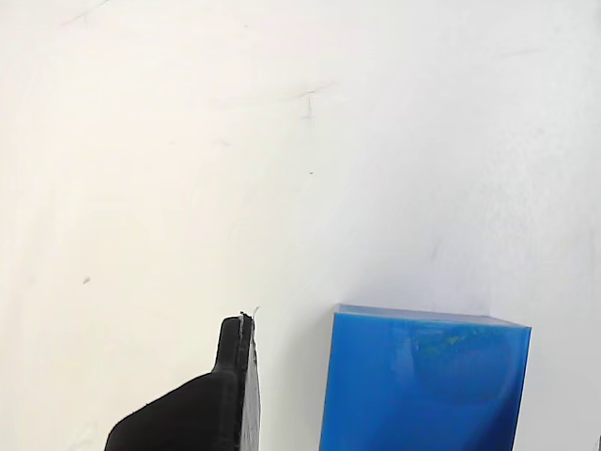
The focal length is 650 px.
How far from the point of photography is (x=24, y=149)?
222 millimetres

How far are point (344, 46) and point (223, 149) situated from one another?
0.055 m

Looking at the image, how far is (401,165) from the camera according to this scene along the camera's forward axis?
0.214 metres

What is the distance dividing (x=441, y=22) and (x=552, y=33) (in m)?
0.043

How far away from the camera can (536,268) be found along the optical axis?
0.686 feet

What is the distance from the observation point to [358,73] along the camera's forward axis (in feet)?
0.713

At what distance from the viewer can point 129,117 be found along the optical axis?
0.220m

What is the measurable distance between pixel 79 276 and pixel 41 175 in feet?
0.136

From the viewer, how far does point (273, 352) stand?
8.33 inches

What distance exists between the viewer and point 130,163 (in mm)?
219

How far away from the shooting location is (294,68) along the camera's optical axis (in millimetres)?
219

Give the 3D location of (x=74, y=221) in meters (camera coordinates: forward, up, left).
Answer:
(0.219, 0.002, 0.088)

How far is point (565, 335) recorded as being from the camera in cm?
20.7

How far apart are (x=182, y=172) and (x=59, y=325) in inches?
2.87

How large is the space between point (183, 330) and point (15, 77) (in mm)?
121

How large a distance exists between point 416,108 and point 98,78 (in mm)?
116

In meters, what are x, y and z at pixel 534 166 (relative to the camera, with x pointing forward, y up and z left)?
(0.212, 0.021, -0.075)

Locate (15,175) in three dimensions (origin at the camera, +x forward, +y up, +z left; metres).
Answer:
(0.221, 0.020, 0.116)
